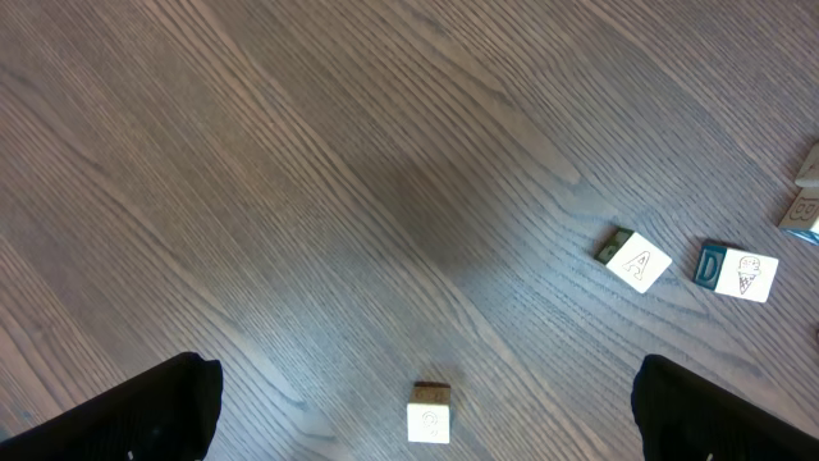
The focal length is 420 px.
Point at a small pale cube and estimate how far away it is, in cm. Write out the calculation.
Position in the image: (428, 407)
Endpoints: (407, 414), (449, 414)
Size in pixels = 449 - 407 = 42 px
True size ≈ 3.1 cm
Depth = focal length * true size / size in pixels = 420 * 3.1 / 42 = 31.0 cm
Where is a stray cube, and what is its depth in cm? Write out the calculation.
Position in the image: (632, 258)
Endpoints: (619, 277), (647, 240)
Size in pixels = sqrt((647 - 619)^2 + (277 - 240)^2) = 46 px
True size ≈ 3.0 cm
Depth = focal length * true size / size in pixels = 420 * 3.0 / 46 = 27.4 cm
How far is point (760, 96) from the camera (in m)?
0.28
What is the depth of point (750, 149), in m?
0.28
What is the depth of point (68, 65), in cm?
35.8
